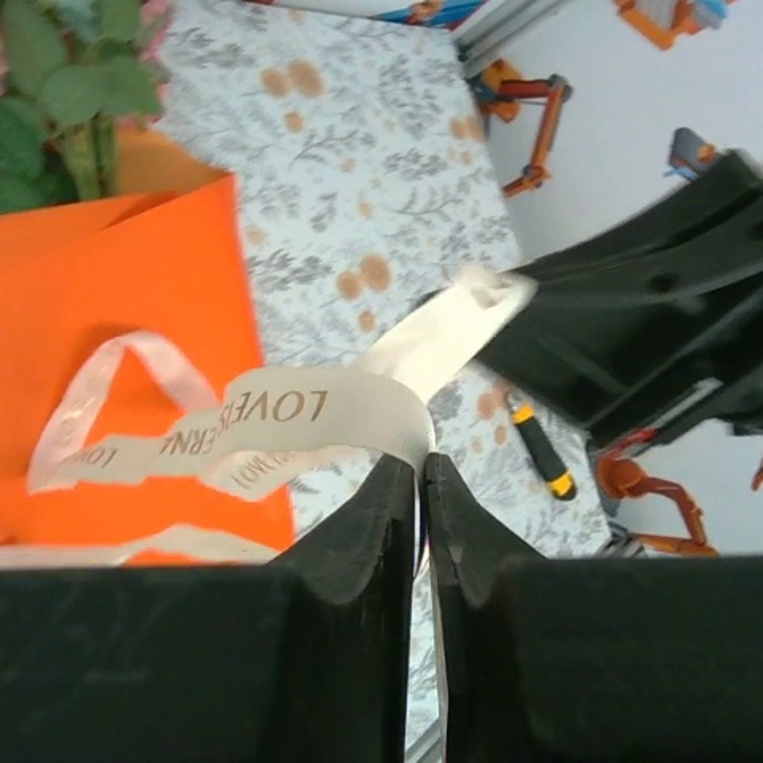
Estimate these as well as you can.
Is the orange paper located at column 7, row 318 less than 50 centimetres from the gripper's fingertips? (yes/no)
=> yes
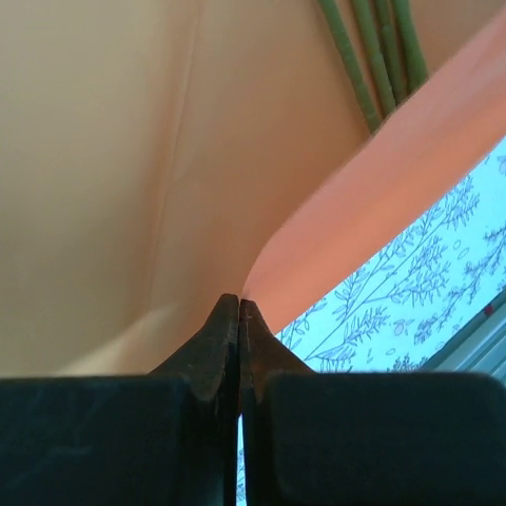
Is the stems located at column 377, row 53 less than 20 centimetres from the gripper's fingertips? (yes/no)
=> yes
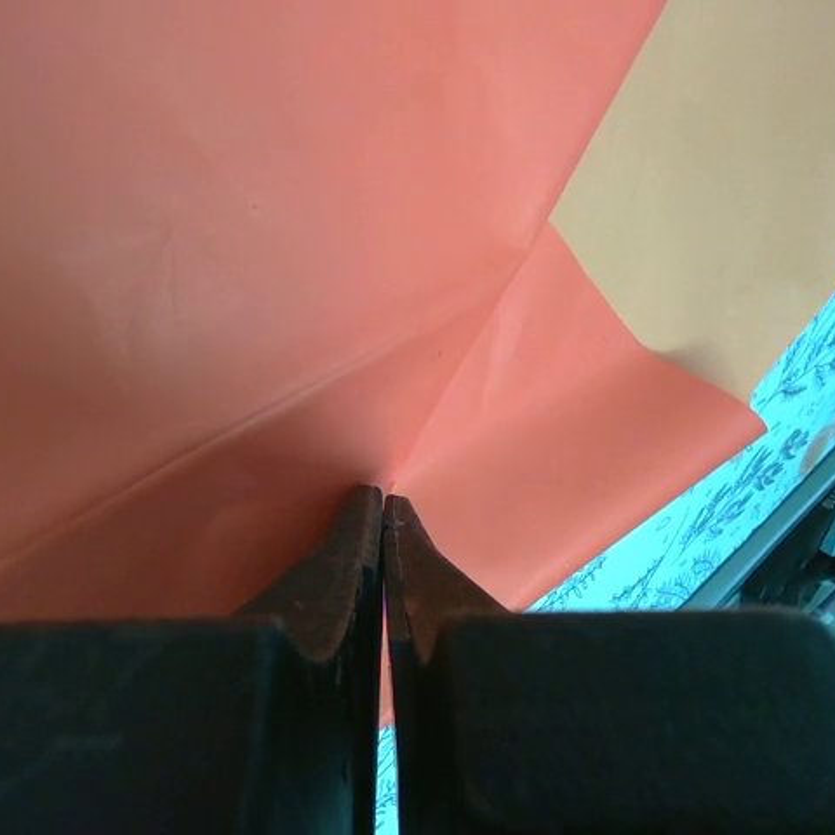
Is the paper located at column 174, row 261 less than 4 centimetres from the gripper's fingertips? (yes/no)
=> no
